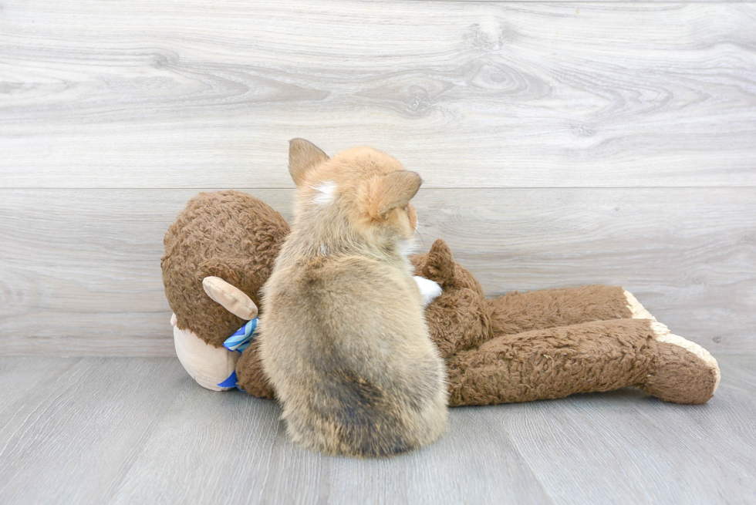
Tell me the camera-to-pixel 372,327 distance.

about 49.5 cm

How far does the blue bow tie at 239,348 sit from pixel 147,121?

about 25.9 cm

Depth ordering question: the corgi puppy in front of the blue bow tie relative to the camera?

yes

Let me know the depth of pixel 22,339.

about 70.0 cm

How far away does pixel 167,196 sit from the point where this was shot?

about 67.0 cm

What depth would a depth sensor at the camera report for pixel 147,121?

about 66.2 cm

